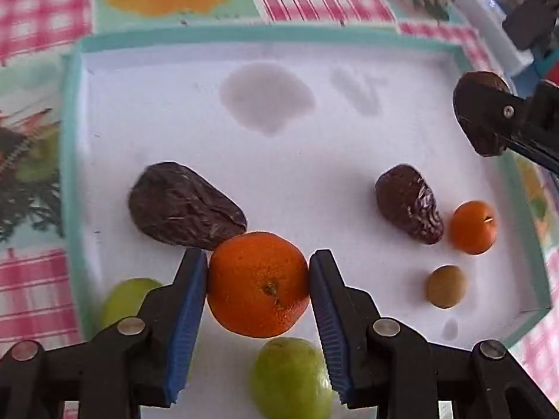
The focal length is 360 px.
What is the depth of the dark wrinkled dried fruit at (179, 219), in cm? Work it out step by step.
Actual size ~ 3.3 cm
Edge pixels: (163, 242), (208, 182)
Size in pixels = sqrt((208 - 163)**2 + (242 - 182)**2) = 75 px
Depth = focal length * actual size / size in pixels = 360 * 3.3 / 75 = 15.8 cm
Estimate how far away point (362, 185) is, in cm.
20.7
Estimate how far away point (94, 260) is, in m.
0.154
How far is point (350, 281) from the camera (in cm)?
18.3
